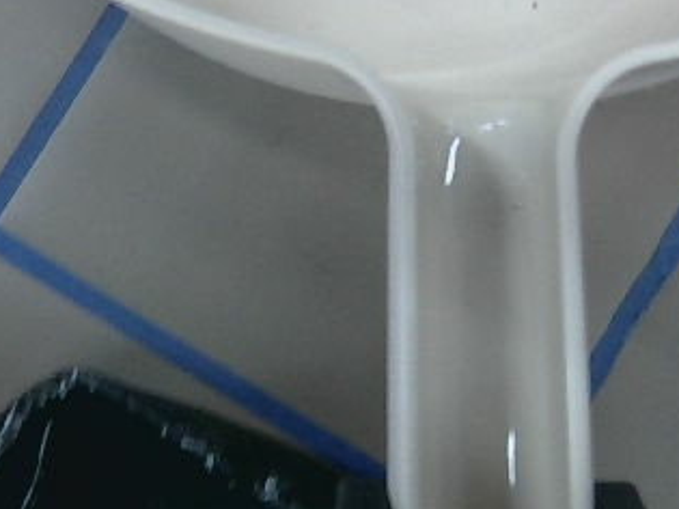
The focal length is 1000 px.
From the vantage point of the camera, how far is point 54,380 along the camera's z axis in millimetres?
349

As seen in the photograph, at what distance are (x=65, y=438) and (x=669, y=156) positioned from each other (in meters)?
0.250

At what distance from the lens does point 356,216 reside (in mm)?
395

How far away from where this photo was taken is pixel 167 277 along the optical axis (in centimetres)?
39.9

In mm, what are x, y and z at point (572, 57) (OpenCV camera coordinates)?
(49, -41, 208)

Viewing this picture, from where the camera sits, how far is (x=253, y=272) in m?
0.395

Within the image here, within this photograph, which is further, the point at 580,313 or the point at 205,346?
the point at 205,346

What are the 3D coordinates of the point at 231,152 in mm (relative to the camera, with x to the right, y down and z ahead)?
(-43, -41, 406)

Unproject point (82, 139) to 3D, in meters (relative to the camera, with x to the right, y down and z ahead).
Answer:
(-0.103, -0.046, 0.415)

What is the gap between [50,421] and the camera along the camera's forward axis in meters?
0.342

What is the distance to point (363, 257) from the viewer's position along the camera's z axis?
39.1 cm

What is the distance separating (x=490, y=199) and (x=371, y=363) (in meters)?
0.226

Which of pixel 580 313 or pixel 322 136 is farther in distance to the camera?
pixel 322 136

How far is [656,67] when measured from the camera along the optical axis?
0.160 m

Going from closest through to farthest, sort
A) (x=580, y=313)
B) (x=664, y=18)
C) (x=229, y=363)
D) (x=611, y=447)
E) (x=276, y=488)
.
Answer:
(x=580, y=313)
(x=664, y=18)
(x=276, y=488)
(x=611, y=447)
(x=229, y=363)

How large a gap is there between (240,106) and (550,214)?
27.1cm

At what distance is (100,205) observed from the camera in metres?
0.408

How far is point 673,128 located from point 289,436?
0.638 ft

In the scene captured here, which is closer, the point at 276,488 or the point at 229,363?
the point at 276,488

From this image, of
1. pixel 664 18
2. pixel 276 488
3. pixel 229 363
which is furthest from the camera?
pixel 229 363

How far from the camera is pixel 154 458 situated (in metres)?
0.334

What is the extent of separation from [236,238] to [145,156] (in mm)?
51

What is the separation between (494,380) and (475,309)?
1.2 centimetres
